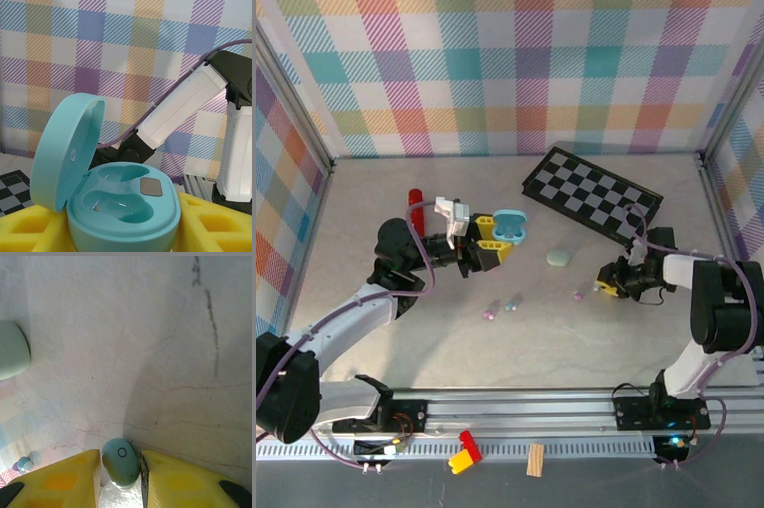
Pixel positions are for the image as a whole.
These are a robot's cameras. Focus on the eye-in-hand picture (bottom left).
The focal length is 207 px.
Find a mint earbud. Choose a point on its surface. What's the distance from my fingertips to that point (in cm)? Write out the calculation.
Where the fingertips would meet: at (120, 460), depth ≈ 9.3 cm
Mint earbud: at (121, 461), depth ≈ 9.0 cm
Forward = object depth - fingertip depth = 9.0 - 9.3 = -0.3 cm
Right of the fingertips ≈ 0.0 cm
Down from the fingertips ≈ 0.0 cm
Total distance = sqrt(forward^2 + right^2 + down^2) = sqrt((-0.3)^2 + 0.0^2 + 0.0^2) = 0.3 cm
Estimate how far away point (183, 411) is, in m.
0.070
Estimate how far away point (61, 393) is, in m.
0.133
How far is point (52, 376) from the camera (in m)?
0.132
